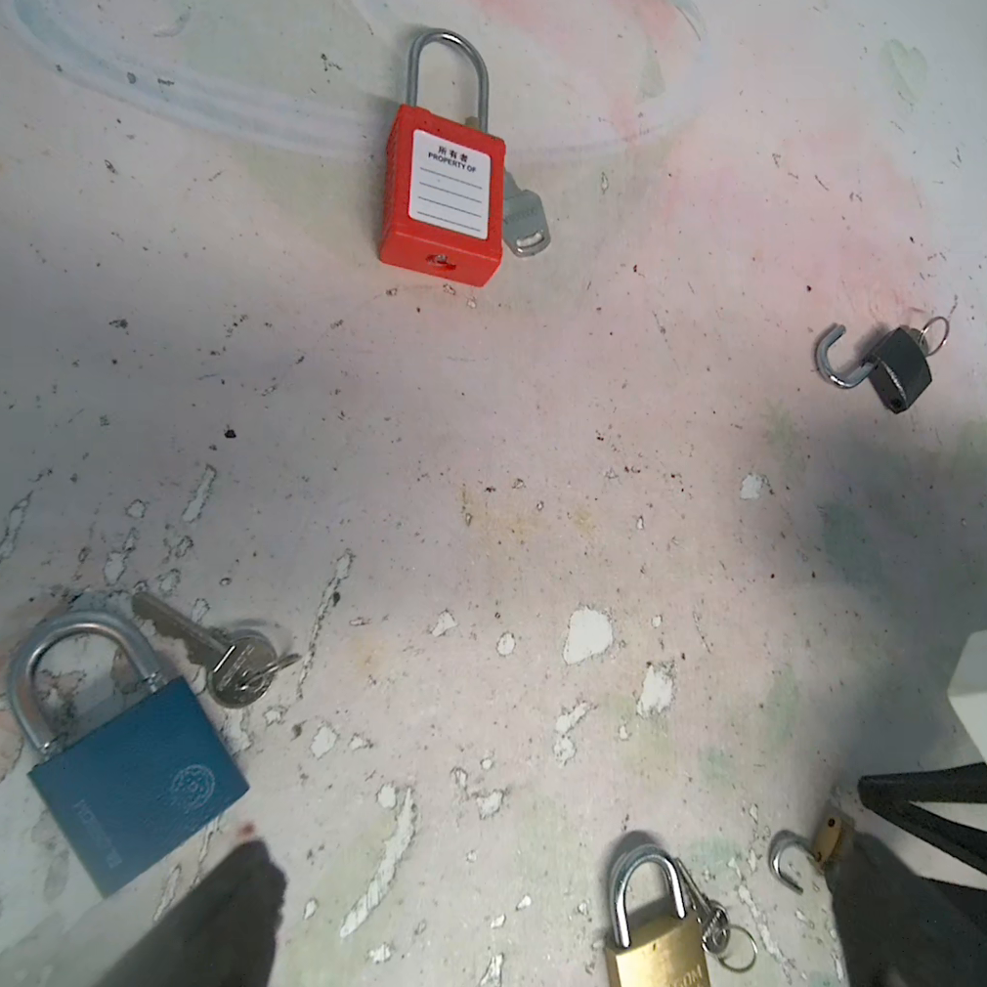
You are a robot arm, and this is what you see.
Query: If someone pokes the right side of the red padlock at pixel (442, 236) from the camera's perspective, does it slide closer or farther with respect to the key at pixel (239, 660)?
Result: Closer.
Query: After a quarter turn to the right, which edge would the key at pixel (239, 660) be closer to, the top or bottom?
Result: Top.
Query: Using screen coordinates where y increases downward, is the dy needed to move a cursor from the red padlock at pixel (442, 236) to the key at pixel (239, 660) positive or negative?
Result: Positive.
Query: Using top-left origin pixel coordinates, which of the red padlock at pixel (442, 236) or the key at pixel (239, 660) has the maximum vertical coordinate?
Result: The key.
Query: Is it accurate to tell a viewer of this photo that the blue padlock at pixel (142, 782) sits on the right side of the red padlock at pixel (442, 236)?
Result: No.
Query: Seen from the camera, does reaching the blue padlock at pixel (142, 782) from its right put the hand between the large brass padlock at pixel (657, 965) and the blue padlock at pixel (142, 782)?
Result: Yes.
